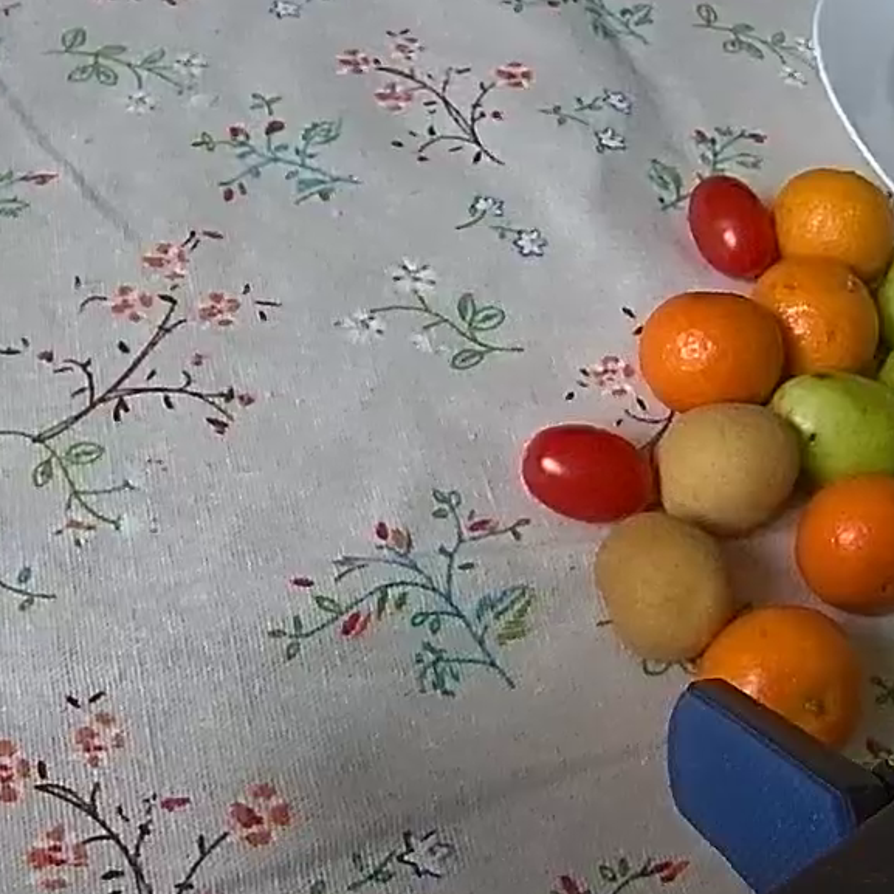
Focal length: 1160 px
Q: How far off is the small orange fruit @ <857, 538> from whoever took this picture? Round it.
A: 21 centimetres.
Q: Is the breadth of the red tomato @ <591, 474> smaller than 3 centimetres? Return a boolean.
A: True
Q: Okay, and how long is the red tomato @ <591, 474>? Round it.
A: 3 centimetres.
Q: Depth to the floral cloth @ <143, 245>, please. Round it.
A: 27 centimetres.
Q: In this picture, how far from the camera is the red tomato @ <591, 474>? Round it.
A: 22 centimetres.
